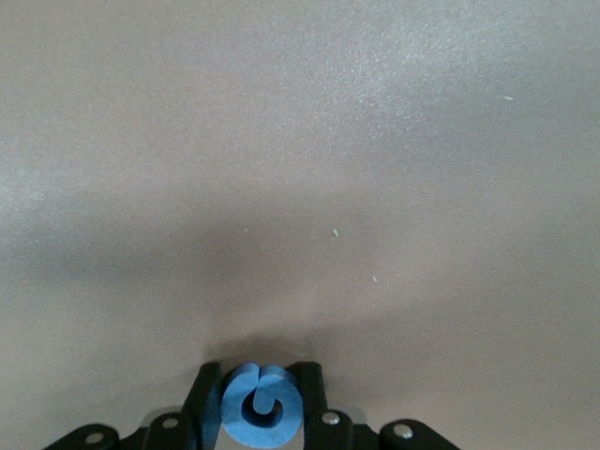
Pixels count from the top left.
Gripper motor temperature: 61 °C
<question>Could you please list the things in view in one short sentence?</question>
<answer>A blue curled object, black gripper fingers and a few pale specks on a plain greyish surface are in view.</answer>
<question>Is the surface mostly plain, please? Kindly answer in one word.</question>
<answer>Yes</answer>
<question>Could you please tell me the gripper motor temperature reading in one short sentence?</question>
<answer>The gripper motor temperature is 61 °C.</answer>
<question>What's the range from the camera to the blue letter at pixel (260, 406)? Answer in a sentence.</question>
<answer>It's 5.8 in away.</answer>
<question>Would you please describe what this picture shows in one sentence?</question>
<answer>The picture shows a black gripper at the bottom edge with a blue curled object between its fingers, in front of a plain, slightly shiny greyish surface with a few pale specks.</answer>
